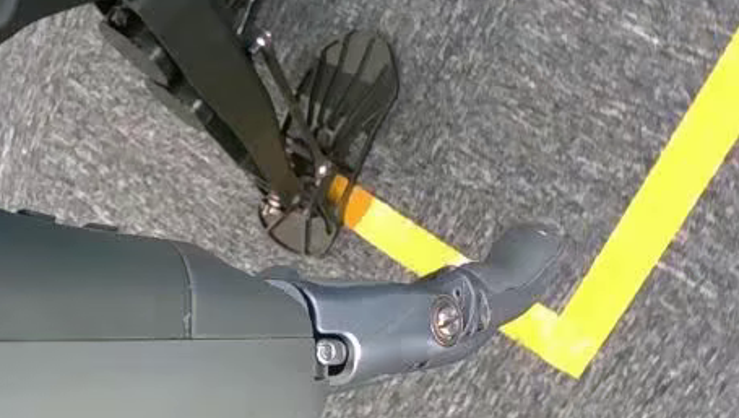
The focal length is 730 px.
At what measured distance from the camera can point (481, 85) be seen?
24.01 inches

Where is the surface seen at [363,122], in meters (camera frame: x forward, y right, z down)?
(0.643, -0.006, -0.076)

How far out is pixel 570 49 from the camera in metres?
0.57

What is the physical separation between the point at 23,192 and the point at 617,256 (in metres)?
0.69

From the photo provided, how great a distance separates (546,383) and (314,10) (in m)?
0.39

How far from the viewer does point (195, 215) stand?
0.76 metres

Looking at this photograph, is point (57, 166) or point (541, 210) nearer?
point (541, 210)

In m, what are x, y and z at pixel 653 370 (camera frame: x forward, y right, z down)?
(0.562, 0.220, 0.125)

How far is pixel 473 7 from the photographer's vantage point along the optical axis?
0.61 meters

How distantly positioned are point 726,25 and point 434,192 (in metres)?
0.26

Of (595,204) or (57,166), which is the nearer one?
(595,204)

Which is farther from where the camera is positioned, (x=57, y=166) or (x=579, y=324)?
(x=57, y=166)

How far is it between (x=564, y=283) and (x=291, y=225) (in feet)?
0.82

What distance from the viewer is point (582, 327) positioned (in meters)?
0.59

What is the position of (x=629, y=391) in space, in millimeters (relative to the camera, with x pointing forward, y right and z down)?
(572, 205, 144)

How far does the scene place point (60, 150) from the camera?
0.84m

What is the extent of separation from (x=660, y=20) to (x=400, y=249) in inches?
11.07

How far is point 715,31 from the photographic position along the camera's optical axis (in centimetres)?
52.7

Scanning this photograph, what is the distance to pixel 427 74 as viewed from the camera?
630mm

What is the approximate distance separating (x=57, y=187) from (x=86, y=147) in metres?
0.07

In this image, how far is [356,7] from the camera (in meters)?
0.66
